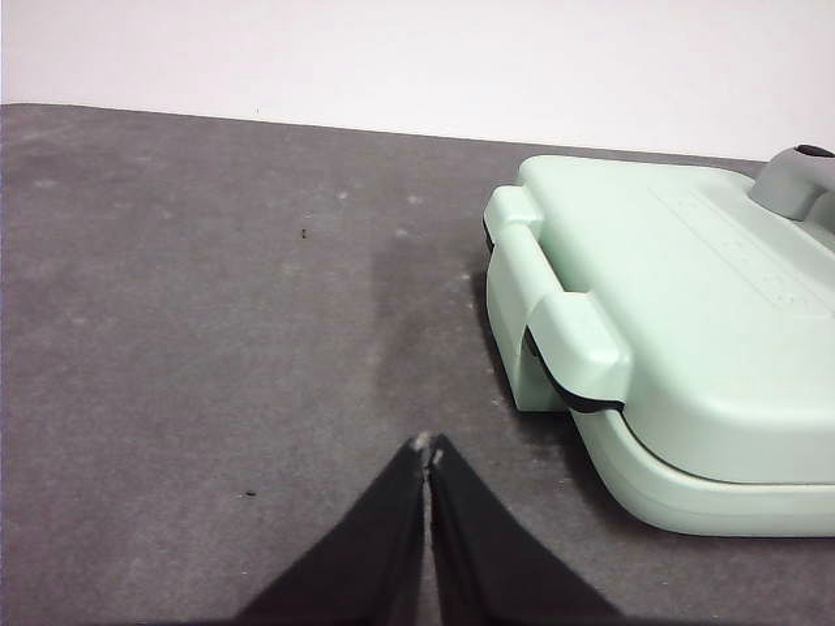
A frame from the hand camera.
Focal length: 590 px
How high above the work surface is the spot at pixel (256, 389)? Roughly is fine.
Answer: Approx. 0 millimetres
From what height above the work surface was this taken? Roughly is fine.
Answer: Approx. 205 millimetres
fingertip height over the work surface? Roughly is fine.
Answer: Approx. 113 millimetres
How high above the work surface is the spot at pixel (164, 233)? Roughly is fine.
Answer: Approx. 0 millimetres
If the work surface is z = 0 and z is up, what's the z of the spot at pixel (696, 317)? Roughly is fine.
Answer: Approx. 85 millimetres
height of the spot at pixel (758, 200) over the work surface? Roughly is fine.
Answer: Approx. 87 millimetres
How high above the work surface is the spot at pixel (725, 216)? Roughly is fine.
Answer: Approx. 86 millimetres
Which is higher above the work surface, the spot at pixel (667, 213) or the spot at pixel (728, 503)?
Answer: The spot at pixel (667, 213)
